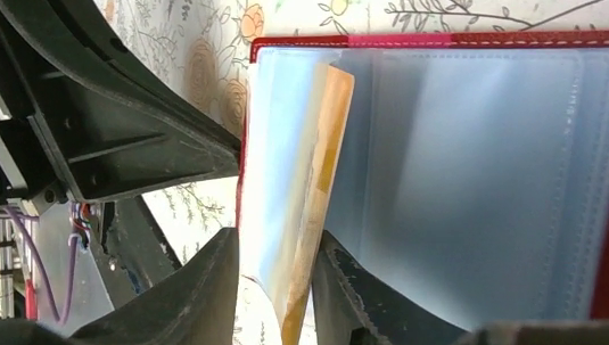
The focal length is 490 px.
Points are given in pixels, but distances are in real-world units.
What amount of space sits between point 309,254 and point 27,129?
0.15m

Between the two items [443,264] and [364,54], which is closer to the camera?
[443,264]

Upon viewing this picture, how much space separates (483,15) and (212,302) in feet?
0.32

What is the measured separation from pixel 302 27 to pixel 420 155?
0.08 meters

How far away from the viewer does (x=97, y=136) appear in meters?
0.22

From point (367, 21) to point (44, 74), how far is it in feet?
0.45

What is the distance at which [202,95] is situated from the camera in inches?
10.25

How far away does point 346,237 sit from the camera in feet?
0.54

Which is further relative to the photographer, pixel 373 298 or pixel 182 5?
pixel 182 5

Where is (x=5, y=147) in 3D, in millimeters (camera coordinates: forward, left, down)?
(205, 129, -11)

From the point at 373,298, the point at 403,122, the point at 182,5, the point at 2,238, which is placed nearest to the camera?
the point at 373,298

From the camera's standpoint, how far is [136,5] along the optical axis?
13.12 inches

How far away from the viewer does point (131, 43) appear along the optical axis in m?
0.35

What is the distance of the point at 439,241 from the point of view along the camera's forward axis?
0.449 feet

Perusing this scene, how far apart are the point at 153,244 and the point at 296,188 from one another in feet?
0.68

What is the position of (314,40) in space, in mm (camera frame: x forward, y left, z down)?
(183, -3, -49)

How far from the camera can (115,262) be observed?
40.0 centimetres

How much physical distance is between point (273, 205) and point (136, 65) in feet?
0.32

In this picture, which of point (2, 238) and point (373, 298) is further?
point (2, 238)

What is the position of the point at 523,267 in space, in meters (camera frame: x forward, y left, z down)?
(0.117, -0.051, 0.022)

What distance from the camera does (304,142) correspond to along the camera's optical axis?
159 mm

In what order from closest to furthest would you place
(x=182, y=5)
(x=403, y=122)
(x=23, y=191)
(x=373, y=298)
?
1. (x=373, y=298)
2. (x=403, y=122)
3. (x=23, y=191)
4. (x=182, y=5)

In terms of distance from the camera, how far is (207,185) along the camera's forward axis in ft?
0.86
